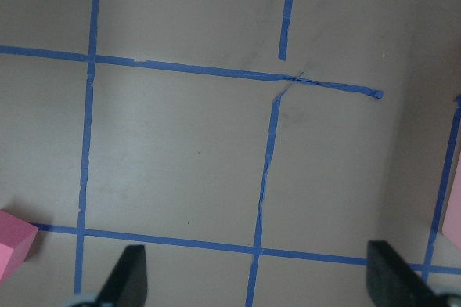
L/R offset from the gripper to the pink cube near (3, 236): left 0.293 m
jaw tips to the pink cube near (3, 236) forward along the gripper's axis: 0.278 m
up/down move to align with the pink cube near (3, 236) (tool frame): down 0.118 m
